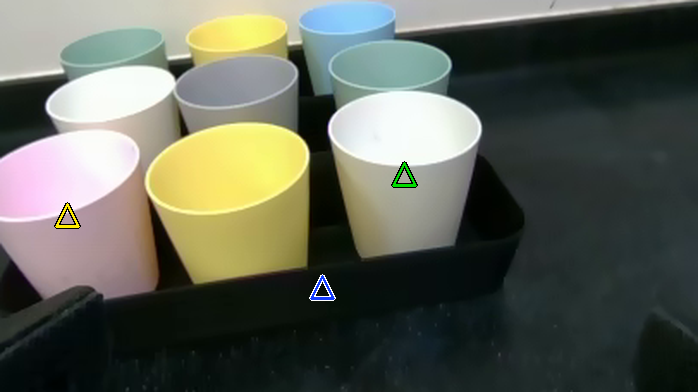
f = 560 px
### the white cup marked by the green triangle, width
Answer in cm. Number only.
6.4

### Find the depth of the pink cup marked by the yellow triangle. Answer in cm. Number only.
23.2

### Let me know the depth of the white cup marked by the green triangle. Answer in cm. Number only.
25.0

